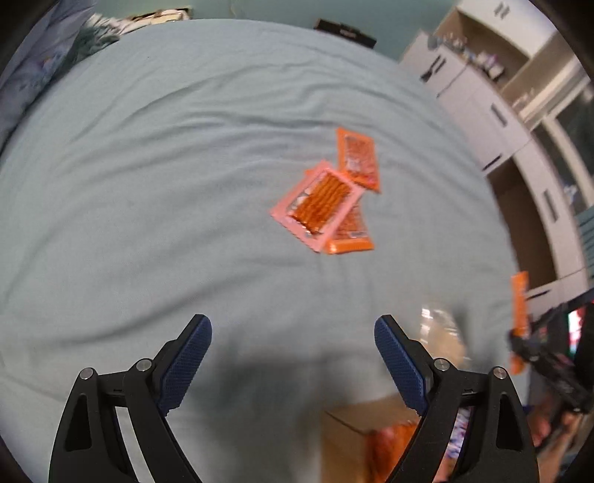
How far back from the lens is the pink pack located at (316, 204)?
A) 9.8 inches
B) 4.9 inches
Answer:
A) 9.8 inches
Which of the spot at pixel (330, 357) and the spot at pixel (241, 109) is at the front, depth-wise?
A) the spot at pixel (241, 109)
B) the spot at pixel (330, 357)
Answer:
B) the spot at pixel (330, 357)
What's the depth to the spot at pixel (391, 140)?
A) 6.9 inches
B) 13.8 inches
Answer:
B) 13.8 inches
